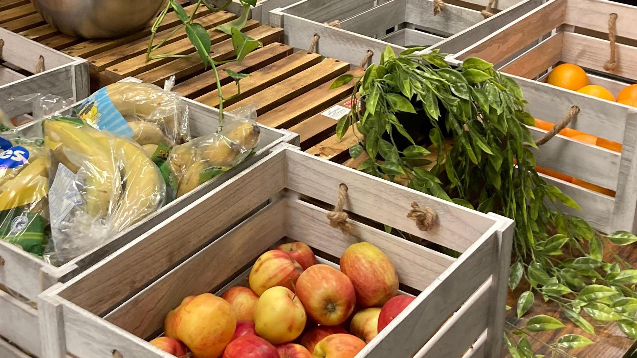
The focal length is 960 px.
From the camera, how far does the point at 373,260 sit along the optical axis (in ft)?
3.87

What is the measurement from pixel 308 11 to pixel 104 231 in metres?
0.88

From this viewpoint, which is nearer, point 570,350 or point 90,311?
point 90,311

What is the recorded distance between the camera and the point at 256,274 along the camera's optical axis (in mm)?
1183

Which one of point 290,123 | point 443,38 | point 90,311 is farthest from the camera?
point 443,38

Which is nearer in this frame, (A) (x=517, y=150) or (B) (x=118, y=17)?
(A) (x=517, y=150)

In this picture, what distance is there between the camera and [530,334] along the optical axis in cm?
128

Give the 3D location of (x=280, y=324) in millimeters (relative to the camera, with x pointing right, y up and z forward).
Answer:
(-44, -165, 1106)

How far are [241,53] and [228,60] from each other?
92mm

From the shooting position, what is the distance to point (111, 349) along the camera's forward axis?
94cm

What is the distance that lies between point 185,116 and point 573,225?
58cm

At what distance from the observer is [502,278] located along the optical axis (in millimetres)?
1151

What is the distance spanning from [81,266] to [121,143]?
0.21 metres

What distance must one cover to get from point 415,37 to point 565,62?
320 mm

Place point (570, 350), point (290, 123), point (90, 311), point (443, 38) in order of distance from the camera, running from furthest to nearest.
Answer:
point (443, 38) → point (290, 123) → point (570, 350) → point (90, 311)

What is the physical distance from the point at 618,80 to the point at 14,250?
133 cm

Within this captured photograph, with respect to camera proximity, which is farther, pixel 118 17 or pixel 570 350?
pixel 118 17

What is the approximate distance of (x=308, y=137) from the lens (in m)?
1.48

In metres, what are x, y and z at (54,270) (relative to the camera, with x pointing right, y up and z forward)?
(-0.28, -0.10, 1.01)

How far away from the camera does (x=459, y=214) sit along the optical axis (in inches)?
45.7

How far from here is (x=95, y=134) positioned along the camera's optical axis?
1.18 metres

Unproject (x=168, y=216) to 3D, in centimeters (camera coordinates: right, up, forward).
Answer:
(-18, -5, 114)

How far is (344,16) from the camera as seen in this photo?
1.95m
